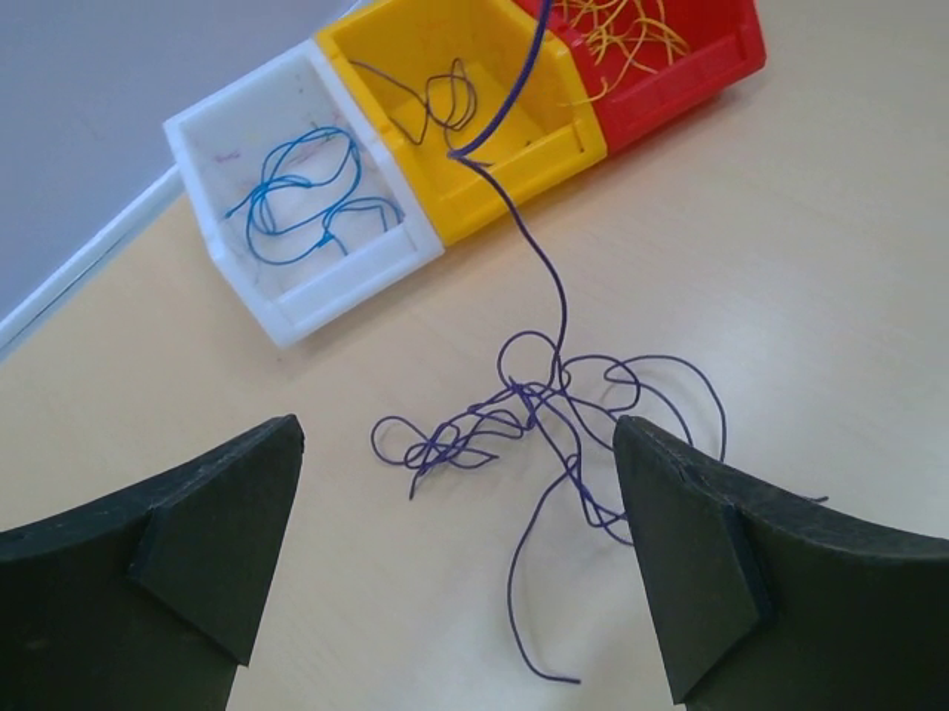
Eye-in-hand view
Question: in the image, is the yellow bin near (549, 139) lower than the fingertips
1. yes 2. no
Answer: 2

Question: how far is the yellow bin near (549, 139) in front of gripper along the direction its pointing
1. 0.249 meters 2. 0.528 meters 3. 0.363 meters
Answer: 1

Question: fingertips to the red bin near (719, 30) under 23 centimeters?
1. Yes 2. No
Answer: 2

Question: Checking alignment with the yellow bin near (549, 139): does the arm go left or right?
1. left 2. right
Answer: 2

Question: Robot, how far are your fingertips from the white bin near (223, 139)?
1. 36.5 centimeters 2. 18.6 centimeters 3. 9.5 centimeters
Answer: 1

